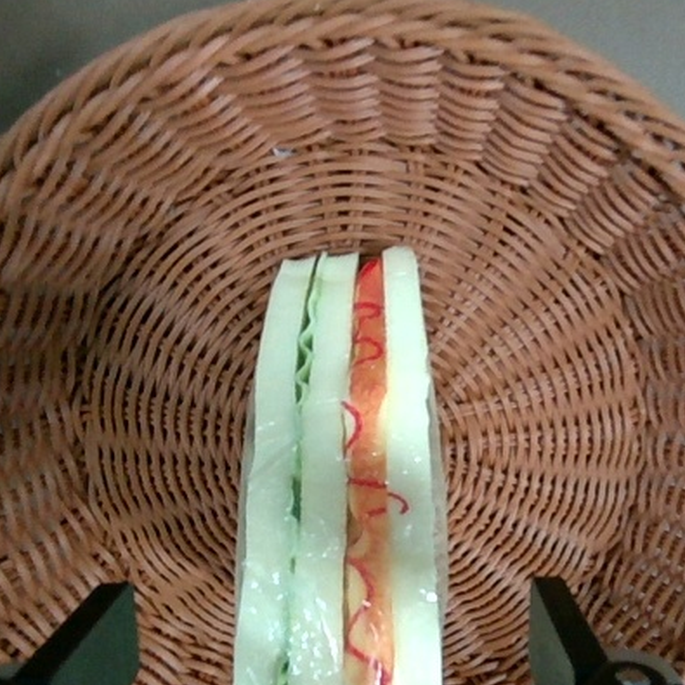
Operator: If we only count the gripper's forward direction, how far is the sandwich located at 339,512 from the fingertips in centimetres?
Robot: 1.6
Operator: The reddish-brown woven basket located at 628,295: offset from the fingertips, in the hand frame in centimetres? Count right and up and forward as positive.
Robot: (+8.8, +6.6, +9.7)
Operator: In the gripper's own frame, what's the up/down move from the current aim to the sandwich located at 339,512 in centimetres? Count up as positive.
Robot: +1.3
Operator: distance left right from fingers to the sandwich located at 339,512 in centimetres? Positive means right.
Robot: -1.0
